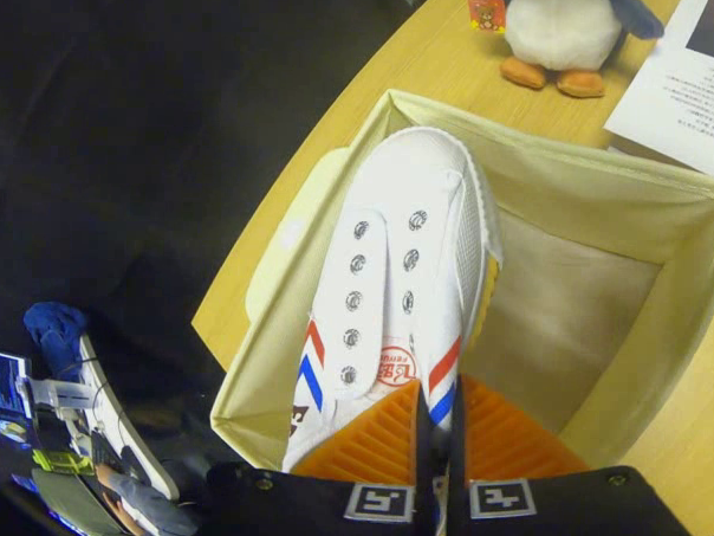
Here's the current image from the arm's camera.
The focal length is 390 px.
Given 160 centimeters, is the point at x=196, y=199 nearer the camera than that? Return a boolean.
True
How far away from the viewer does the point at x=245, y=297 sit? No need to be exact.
49 centimeters.
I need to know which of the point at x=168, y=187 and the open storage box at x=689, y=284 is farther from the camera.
The point at x=168, y=187.
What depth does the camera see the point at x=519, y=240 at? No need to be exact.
30 centimeters.
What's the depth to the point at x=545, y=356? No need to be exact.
28 centimeters.
